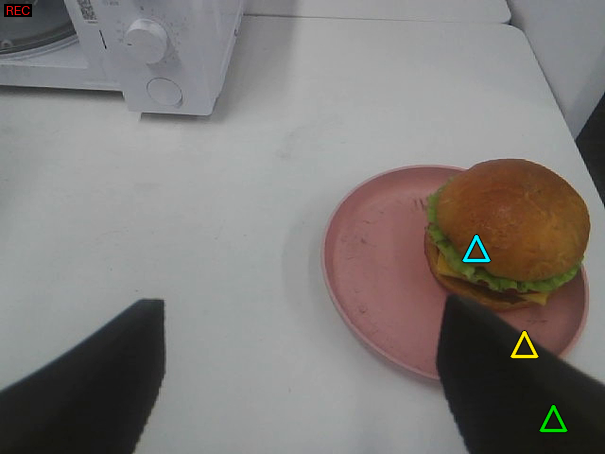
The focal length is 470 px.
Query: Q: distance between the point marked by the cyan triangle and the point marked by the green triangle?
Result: 27.9 centimeters.
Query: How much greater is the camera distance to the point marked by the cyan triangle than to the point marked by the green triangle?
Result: 26.5 centimeters.
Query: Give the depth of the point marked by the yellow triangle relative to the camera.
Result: 9.2 centimeters.
